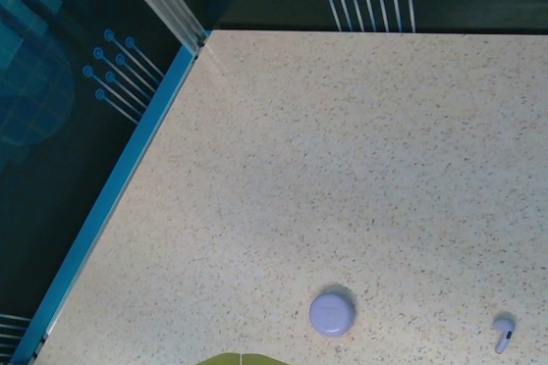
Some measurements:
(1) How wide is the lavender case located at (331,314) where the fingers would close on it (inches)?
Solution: Just about 1.9 in.
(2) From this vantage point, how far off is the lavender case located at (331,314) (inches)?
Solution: Estimated at 16.6 in.
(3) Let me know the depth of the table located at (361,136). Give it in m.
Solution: Looks like 0.500 m.
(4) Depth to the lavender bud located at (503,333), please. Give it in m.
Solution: It's about 0.348 m away.
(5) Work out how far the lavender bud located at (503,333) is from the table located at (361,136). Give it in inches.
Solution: Around 10.8 in, point to point.
